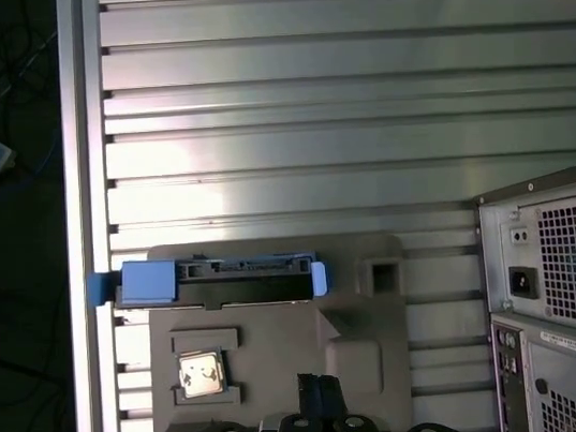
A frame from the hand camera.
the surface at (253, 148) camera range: 37.6 centimeters
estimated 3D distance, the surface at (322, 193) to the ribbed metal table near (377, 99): 9.8 centimeters
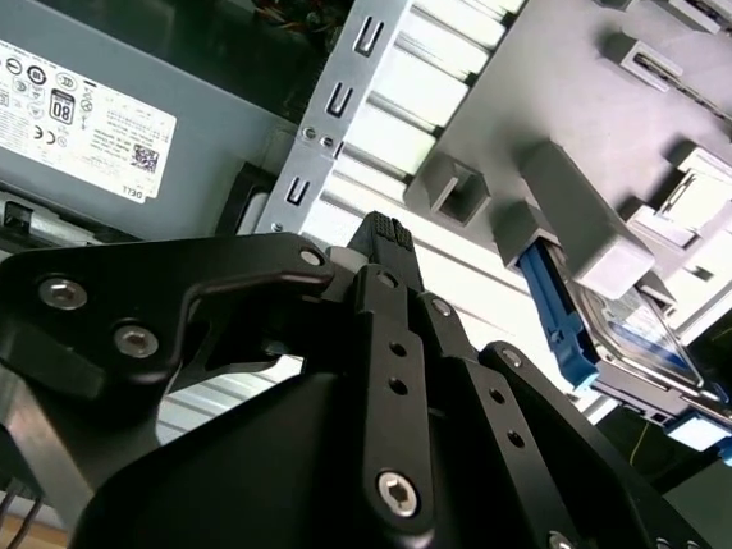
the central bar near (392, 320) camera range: 10.4 centimeters
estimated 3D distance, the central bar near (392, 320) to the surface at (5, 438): 6.9 centimeters
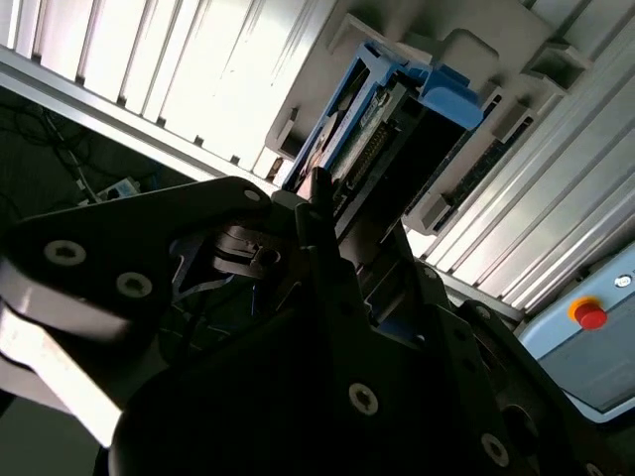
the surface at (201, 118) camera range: 38.1 centimeters
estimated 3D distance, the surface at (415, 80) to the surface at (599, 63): 33.3 centimeters
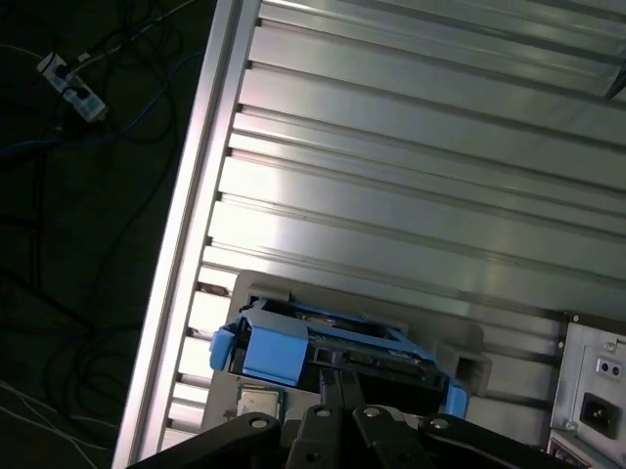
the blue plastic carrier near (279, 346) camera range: 17.4 centimeters
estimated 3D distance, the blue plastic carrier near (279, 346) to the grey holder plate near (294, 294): 15.5 centimeters
